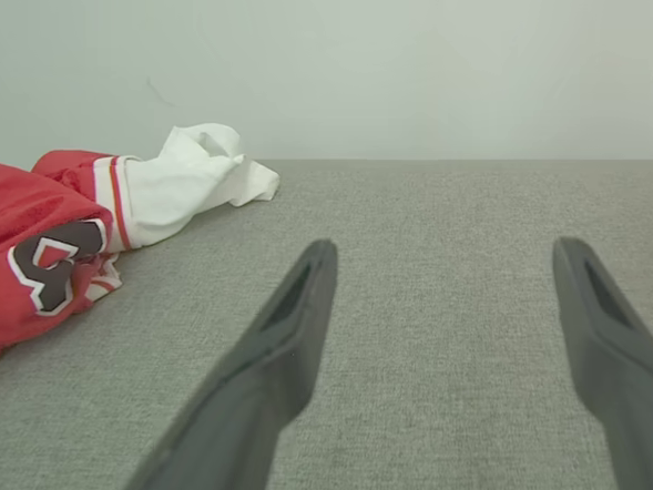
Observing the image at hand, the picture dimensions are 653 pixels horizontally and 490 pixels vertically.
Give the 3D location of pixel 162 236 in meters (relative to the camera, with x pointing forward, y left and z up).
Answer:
(0.367, 0.102, 0.005)

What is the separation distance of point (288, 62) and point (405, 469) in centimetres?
49.4

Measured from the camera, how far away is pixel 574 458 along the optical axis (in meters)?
0.190

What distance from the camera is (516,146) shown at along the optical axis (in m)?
0.593

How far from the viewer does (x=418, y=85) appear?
58.3 cm

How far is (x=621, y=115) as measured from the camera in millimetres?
551

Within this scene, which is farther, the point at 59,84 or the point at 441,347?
the point at 59,84

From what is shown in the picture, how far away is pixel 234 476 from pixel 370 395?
0.169m

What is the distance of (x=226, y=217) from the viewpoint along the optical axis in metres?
0.385

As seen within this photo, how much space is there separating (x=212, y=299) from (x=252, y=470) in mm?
236

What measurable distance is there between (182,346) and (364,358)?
91 mm

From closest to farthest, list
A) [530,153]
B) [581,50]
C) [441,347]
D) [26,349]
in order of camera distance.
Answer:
[441,347]
[26,349]
[581,50]
[530,153]

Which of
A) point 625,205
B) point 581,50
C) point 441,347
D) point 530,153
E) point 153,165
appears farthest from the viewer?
point 530,153

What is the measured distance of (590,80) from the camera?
540mm

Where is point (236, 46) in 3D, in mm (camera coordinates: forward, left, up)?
(603, 94, 215)

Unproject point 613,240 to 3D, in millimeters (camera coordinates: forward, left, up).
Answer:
(297, -173, 3)

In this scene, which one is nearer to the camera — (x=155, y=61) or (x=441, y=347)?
(x=441, y=347)

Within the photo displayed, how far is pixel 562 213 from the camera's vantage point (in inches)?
13.12

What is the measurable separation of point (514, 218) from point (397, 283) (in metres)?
0.100

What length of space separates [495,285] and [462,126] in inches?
14.20

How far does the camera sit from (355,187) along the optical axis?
1.331ft

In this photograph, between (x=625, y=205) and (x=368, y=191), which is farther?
(x=368, y=191)

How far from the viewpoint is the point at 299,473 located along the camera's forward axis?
21.0 centimetres
